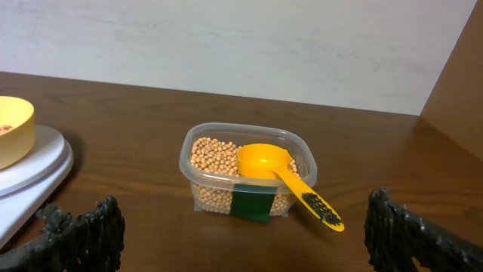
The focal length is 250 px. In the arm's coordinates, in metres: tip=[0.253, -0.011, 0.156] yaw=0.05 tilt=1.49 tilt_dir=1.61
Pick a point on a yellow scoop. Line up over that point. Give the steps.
Yellow scoop: at (264, 159)
Spot straight below the gripper: below the image
Error right in the image ≈ 0.040 m
Error up in the image ≈ 0.182 m
Image right, in the arm's axes = (cos(yaw), sin(yaw)) = (cos(0.05), sin(0.05)) = (0.999, 0.050)
Image up, in the arm's axes = (-sin(yaw), cos(yaw)) = (-0.050, 0.999)
Move = error right * image right + error up * image up = 0.040 * (0.999, 0.050) + 0.182 * (-0.050, 0.999) = (0.031, 0.184) m
New position = tip + move = (0.253, -0.011) + (0.031, 0.184) = (0.284, 0.173) m
Length of the move = sqrt(0.031^2 + 0.184^2) = 0.187 m
Lined up already (within 0.02 m)? 0.187 >= 0.02, so no
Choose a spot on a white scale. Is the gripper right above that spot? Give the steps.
White scale: at (31, 178)
Spot straight below the gripper: below the image
Error right in the image ≈ -0.217 m
Error up in the image ≈ 0.141 m
Image right, in the arm's axes = (cos(yaw), sin(yaw)) = (cos(0.05), sin(0.05)) = (0.999, 0.050)
Image up, in the arm's axes = (-sin(yaw), cos(yaw)) = (-0.050, 0.999)
Move = error right * image right + error up * image up = -0.217 * (0.999, 0.050) + 0.141 * (-0.050, 0.999) = (-0.224, 0.130) m
New position = tip + move = (0.253, -0.011) + (-0.224, 0.130) = (0.029, 0.119) m
Length of the move = sqrt((-0.224)^2 + 0.130^2) = 0.259 m
Lined up (within 0.02 m)? 0.259 >= 0.02, so no
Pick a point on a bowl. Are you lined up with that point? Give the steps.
Bowl: at (17, 140)
Spot straight below the gripper: below the image
Error right in the image ≈ -0.230 m
Error up in the image ≈ 0.157 m
Image right, in the arm's axes = (cos(yaw), sin(yaw)) = (cos(0.05), sin(0.05)) = (0.999, 0.050)
Image up, in the arm's axes = (-sin(yaw), cos(yaw)) = (-0.050, 0.999)
Move = error right * image right + error up * image up = -0.230 * (0.999, 0.050) + 0.157 * (-0.050, 0.999) = (-0.238, 0.145) m
New position = tip + move = (0.253, -0.011) + (-0.238, 0.145) = (0.015, 0.134) m
Length of the move = sqrt((-0.238)^2 + 0.145^2) = 0.279 m
Lined up (within 0.02 m)? 0.279 >= 0.02, so no
